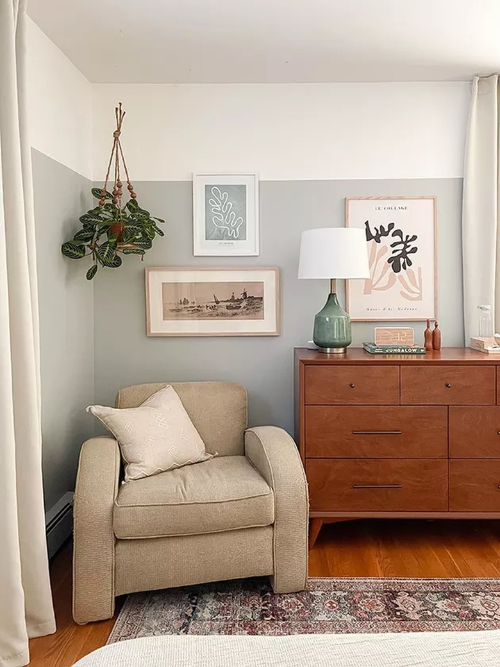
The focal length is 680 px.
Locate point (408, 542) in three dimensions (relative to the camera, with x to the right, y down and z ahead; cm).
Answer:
(81, 106, 345)

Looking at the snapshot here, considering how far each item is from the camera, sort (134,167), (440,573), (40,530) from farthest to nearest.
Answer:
(134,167) → (440,573) → (40,530)

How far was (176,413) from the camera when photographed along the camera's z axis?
130 inches

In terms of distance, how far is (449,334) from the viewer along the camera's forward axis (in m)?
3.87

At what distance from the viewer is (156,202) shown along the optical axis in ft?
12.6

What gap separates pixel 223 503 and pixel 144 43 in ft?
7.00

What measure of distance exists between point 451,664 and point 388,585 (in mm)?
1968

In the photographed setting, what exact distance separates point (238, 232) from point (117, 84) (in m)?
1.07

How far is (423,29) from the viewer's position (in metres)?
3.03

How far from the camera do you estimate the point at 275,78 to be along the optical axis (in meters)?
3.71

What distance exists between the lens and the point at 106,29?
3018 millimetres

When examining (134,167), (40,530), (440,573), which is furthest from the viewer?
(134,167)

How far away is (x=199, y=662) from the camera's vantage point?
1081 mm

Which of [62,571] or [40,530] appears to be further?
[62,571]

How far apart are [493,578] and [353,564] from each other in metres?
0.62

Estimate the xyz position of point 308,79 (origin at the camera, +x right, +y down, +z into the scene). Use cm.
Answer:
(32, -140, 374)

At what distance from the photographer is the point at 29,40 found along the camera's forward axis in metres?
2.92

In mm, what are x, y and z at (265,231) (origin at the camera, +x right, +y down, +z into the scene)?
(85, -575, 3840)

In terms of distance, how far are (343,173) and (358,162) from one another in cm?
10

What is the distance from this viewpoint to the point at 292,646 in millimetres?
1135

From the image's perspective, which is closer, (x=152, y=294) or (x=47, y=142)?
(x=47, y=142)

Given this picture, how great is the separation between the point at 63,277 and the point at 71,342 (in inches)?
13.6

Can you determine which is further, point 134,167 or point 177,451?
point 134,167
